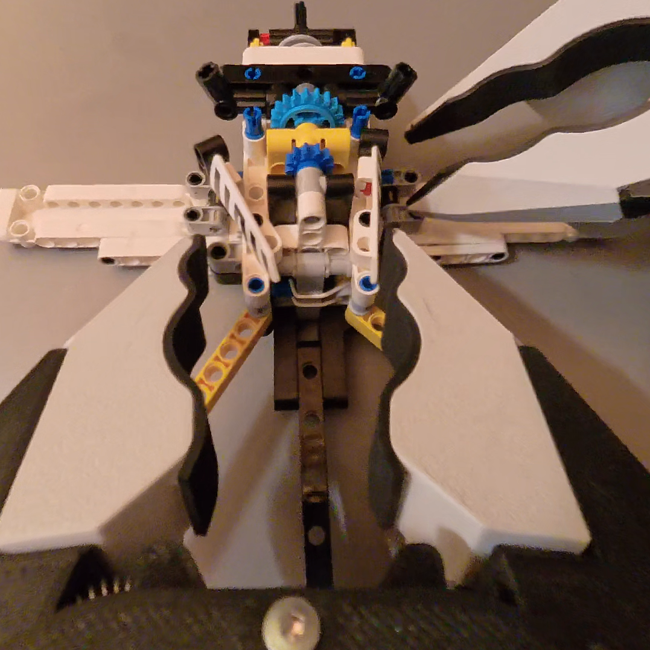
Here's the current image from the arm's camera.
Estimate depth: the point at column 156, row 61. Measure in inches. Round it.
It's about 8 in away.
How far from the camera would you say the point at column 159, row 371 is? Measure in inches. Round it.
Close to 3 in.
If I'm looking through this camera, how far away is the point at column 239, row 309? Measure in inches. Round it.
Its depth is about 7 in.
